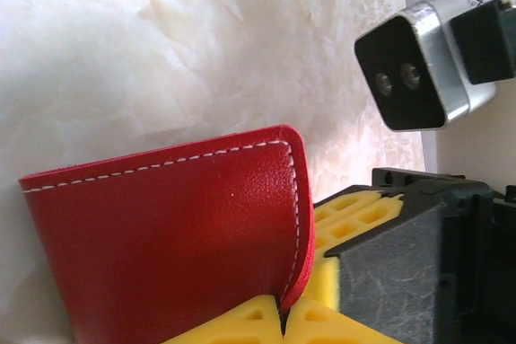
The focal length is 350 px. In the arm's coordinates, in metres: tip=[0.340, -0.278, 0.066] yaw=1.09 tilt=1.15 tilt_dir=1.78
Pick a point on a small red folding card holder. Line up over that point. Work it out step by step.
Small red folding card holder: at (163, 238)
Going straight down, the gripper lands at: (151, 300)
Gap right in the image ≈ -0.025 m (measured in the arm's xy plane; from this camera angle, the point appears right of the landing spot)
Gap up in the image ≈ 0.021 m
Image right, in the arm's axes = (cos(yaw), sin(yaw)) = (cos(1.09), sin(1.09)) = (0.462, 0.887)
Image up, in the arm's axes = (-sin(yaw), cos(yaw)) = (-0.887, 0.462)
Move = gap right · image right + gap up · image up = -0.025 · (0.462, 0.887) + 0.021 · (-0.887, 0.462) = (-0.030, -0.012) m
Goal = tip + move = (0.340, -0.278) + (-0.030, -0.012) = (0.310, -0.290) m
Length of the move = √((-0.030)² + (-0.012)²) = 0.032 m
Lined up to begin with (within 0.02 m)? 0.032 ≥ 0.02, so no
